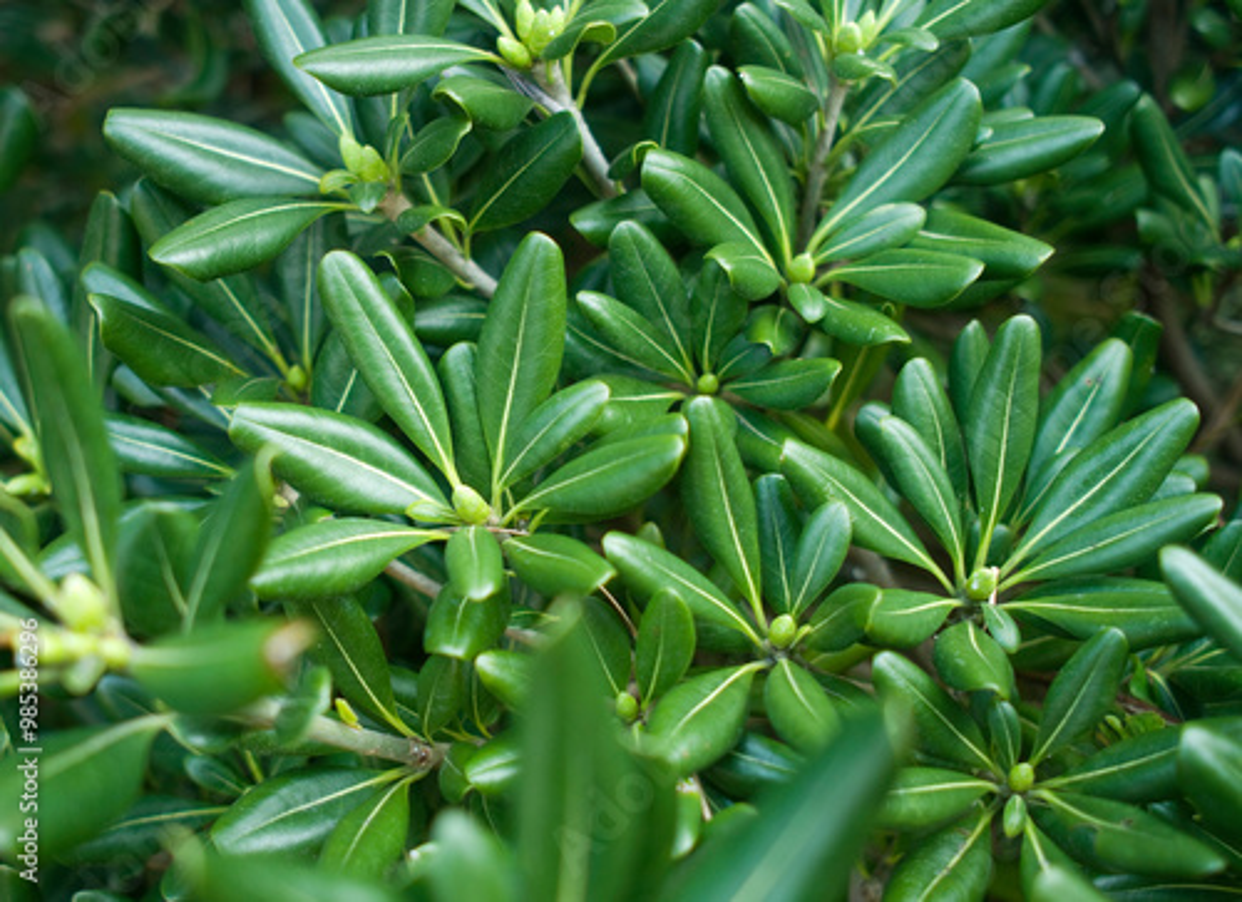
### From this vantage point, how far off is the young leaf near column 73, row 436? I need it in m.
0.314 meters.

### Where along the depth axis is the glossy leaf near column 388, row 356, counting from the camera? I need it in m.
Somewhere near 0.390 meters.

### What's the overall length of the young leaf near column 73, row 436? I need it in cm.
Roughly 6.7 centimeters.

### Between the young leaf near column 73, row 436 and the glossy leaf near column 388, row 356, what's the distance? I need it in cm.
9.8 centimeters

